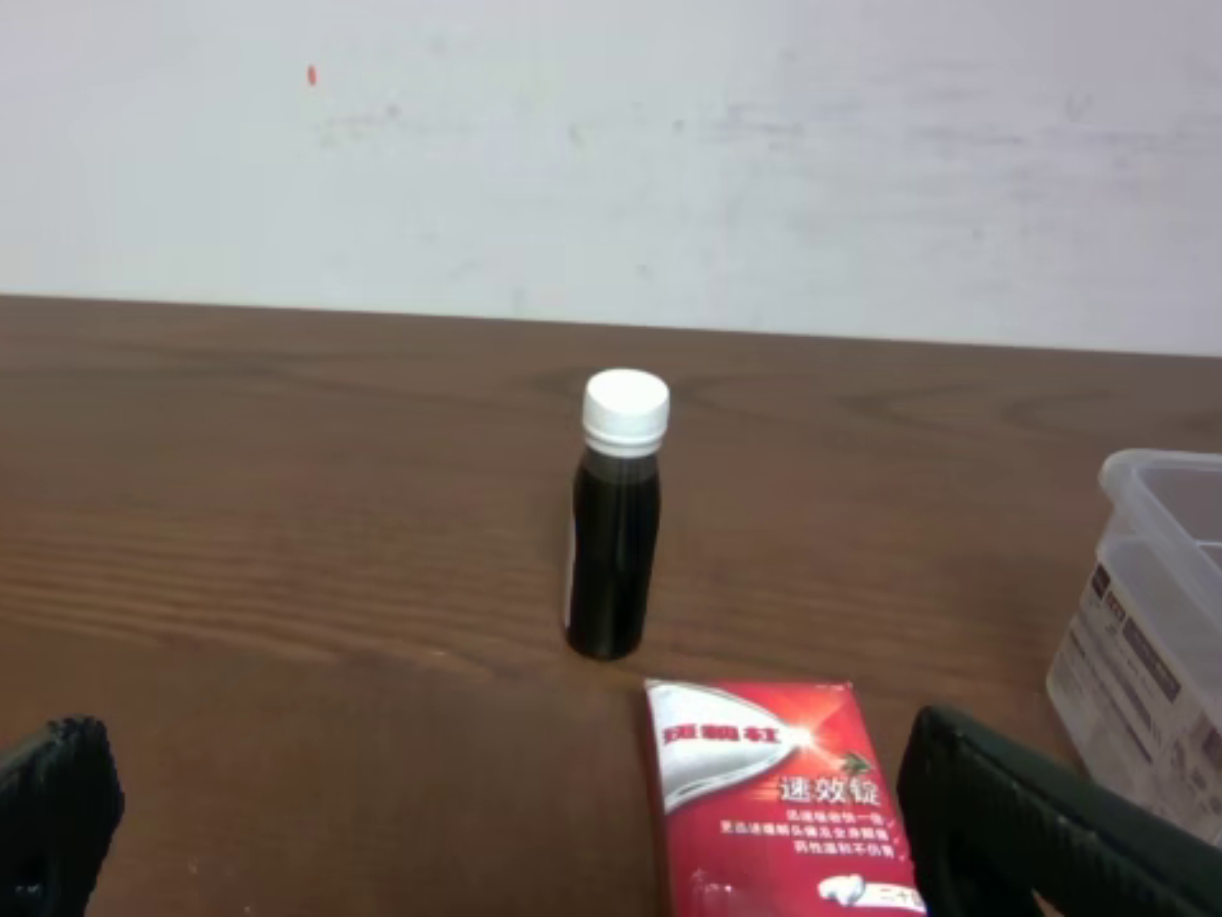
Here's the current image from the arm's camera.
**Question:** Would you say the white ribbed cap is wider than 0.06m?
**Answer:** nope

**Question:** Tell me the distance from the viewpoint to the white ribbed cap. Use a full sentence.
**Answer:** The image puts the white ribbed cap at a depth of 0.288m.

